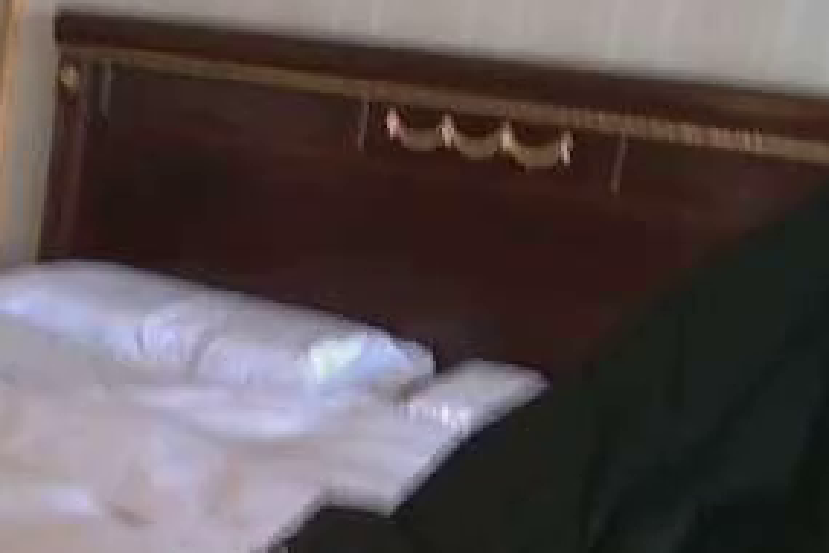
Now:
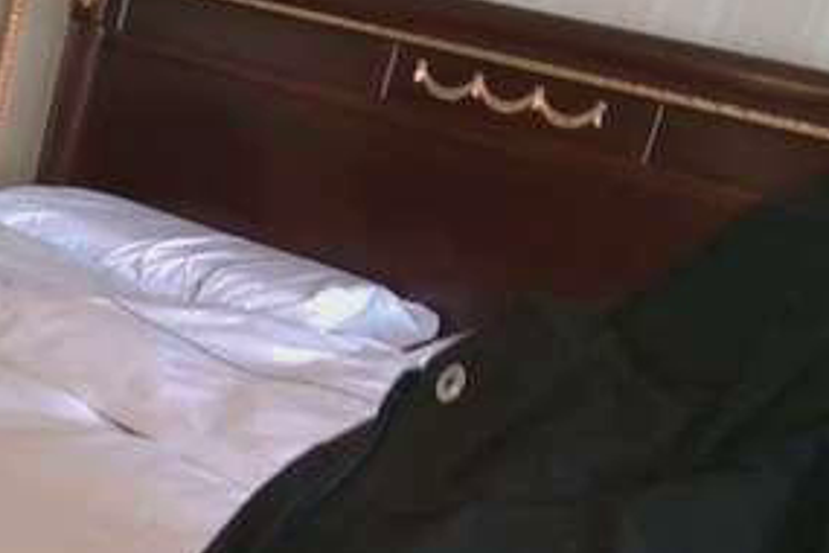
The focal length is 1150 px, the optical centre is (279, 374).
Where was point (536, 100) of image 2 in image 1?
[505, 138]
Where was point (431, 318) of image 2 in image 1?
[427, 356]
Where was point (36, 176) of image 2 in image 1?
[38, 253]
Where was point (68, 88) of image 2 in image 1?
[60, 168]
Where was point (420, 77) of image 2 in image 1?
[392, 129]
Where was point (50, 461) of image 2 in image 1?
out of view
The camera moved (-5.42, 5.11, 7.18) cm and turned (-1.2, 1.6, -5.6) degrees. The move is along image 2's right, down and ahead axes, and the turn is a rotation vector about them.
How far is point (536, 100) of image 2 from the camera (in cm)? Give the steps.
In image 1: (505, 138)
Lens distortion: small
Corrected for the turn = (505, 138) rotated by (1.2, -1.6, 5.6) degrees = (496, 136)
Shift in x = 496 - 536 = -40 px
Pixels from centre = 496 - 279 = 217 px
Depth = (focal length * move right - pixels from centre * move ahead) / shift = (1150 * (-5.42) - 217 * 7.18) / (-40) = (-6233 - 1558.06) / (-40) = -7791.06 / (-40) = 194.8 cm
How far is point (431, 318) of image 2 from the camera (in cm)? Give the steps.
In image 1: (427, 356)
Lens distortion: small
Corrected for the turn = (427, 356) rotated by (1.2, -1.6, 5.6) degrees = (397, 345)
Shift in x = 397 - 431 = -34 px
Pixels from centre = 397 - 279 = 118 px
Depth = (focal length * move right - pixels from centre * move ahead) / shift = (1150 * (-5.42) - 118 * 7.18) / (-34) = (-6233 - 847.24) / (-34) = -7080.24 / (-34) = 208.2 cm
